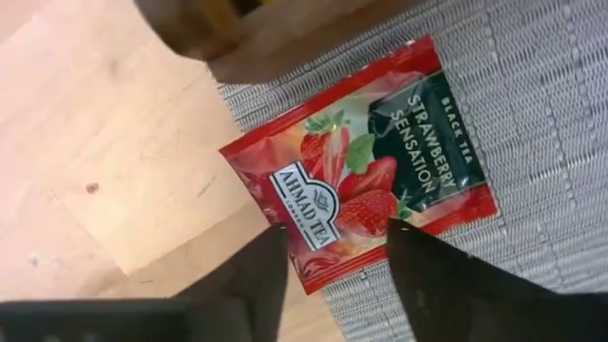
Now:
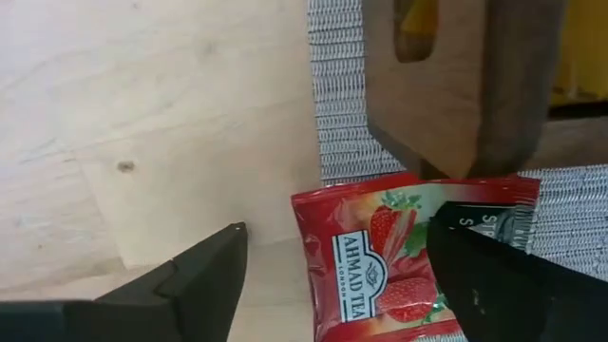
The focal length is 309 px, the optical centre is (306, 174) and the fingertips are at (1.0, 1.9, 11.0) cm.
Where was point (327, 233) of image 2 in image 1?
[263, 174]
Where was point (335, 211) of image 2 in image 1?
[264, 152]
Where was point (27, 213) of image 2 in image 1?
[38, 252]
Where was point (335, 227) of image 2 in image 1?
[269, 167]
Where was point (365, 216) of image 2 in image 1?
[293, 148]
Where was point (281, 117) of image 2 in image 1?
[193, 97]
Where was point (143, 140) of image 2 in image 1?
[96, 160]
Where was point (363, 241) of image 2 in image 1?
[300, 172]
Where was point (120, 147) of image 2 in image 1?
[81, 173]
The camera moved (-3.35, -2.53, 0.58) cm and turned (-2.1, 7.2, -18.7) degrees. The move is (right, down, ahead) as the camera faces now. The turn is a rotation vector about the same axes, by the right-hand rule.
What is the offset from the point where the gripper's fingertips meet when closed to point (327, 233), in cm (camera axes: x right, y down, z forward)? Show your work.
In image 1: (263, 174)
Lens distortion: small
With the camera's turn undone = (263, 174) rotated by (2.1, -7.2, 18.7) degrees = (227, 142)
Parallax in x = 227 - 327 = -100 px
Pixels from centre = 227 - 306 = -79 px
Depth = (focal length * move right - pixels from centre * move ahead) / parallax = (309 * (-3.35) - (-79) * 0.58) / (-100) = (-1035.15 - (-45.82)) / (-100) = -989.33 / (-100) = 9.9 cm
Right of the camera = (x - centre x) * depth / focal length = (327 - 306) * 9.9 / 309 = 0.7 cm
Down from the camera = (y - centre y) * depth / focal length = (233 - 174) * 9.9 / 309 = 1.9 cm
Offset = (right, down, depth) - fingertips = (0.7, 1.9, 9.9) - (1.0, 1.9, 11.0) = (-0.3, 0.0, -1.1) cm
Would closing now pinch that exact spot? yes
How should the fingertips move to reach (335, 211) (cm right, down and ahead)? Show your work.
In image 1: (264, 152)
Lens distortion: small
With the camera's turn undone = (264, 152) rotated by (2.1, -7.2, 18.7) degrees = (236, 121)
Parallax in x = 236 - 335 = -99 px
Pixels from centre = 236 - 306 = -70 px
Depth = (focal length * move right - pixels from centre * move ahead) / parallax = (309 * (-3.35) - (-70) * 0.58) / (-99) = (-1035.15 - (-40.6)) / (-99) = -994.55 / (-99) = 10.0 cm
Right of the camera = (x - centre x) * depth / focal length = (335 - 306) * 10.0 / 309 = 0.9 cm
Down from the camera = (y - centre y) * depth / focal length = (211 - 174) * 10.0 / 309 = 1.2 cm
Offset = (right, down, depth) - fingertips = (0.9, 1.2, 10.0) - (1.0, 1.9, 11.0) = (-0.1, -0.7, -1.0) cm
Would closing now pinch that exact spot? yes
